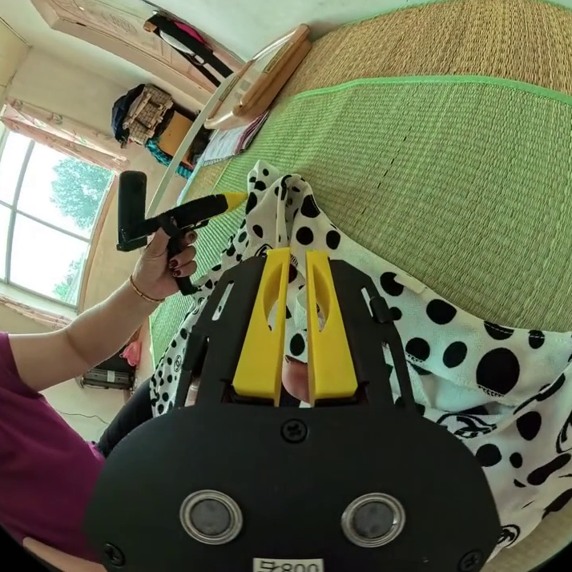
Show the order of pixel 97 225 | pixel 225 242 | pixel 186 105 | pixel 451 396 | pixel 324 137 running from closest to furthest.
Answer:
pixel 451 396
pixel 324 137
pixel 225 242
pixel 186 105
pixel 97 225

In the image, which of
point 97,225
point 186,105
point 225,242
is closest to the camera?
point 225,242

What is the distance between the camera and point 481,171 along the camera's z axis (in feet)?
0.359

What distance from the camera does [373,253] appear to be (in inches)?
6.35

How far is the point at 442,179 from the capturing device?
0.431ft

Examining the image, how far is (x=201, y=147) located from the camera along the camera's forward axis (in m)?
1.678

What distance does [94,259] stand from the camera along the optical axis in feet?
7.136

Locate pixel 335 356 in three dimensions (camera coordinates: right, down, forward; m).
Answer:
(0.016, 0.023, 0.070)

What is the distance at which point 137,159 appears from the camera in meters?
1.921

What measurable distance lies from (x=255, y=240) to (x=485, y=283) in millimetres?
227

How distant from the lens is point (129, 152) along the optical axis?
6.020ft

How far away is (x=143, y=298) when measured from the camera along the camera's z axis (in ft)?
0.983

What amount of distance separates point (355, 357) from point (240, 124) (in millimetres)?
540

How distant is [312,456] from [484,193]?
17.8 cm

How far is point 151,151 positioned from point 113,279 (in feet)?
5.545

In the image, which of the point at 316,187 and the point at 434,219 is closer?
the point at 434,219

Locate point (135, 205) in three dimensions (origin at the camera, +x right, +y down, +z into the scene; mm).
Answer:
(-199, -99, 243)

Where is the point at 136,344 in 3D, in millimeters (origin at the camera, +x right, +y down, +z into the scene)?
(-2109, 888, 2745)

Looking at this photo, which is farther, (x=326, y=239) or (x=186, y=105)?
(x=186, y=105)

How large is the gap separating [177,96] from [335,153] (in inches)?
78.55

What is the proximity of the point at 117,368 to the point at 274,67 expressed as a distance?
3865mm

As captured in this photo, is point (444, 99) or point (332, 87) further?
point (332, 87)

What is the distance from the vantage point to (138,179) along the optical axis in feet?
0.772
